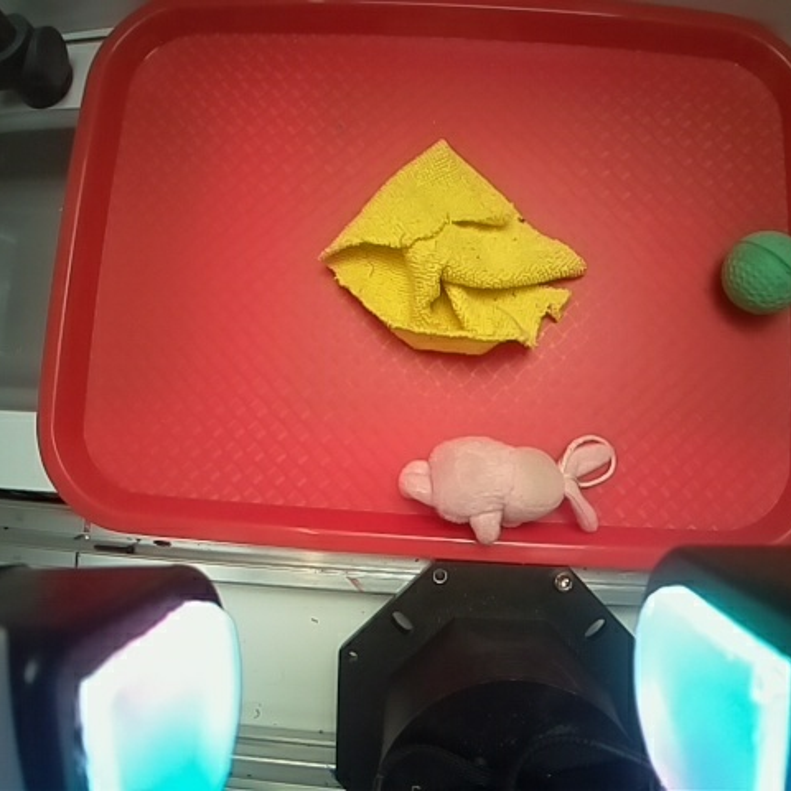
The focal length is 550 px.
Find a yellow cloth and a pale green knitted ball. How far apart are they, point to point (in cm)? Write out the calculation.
Yellow cloth: pixel (450, 254), depth ≈ 28.4 cm
Pale green knitted ball: pixel (768, 274), depth ≈ 25.9 cm
Offset across the image ≈ 15.6 cm
Depth offset = 28.4 − 25.9 = 2.5 cm
Distance = √(offset across the image² + depth offset²) = √(15.6² + 2.5²) = 15.8 cm
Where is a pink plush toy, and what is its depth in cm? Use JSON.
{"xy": [501, 485], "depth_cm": 25.0}
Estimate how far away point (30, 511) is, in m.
0.31
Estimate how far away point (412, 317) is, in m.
0.29
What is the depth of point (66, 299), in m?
0.29
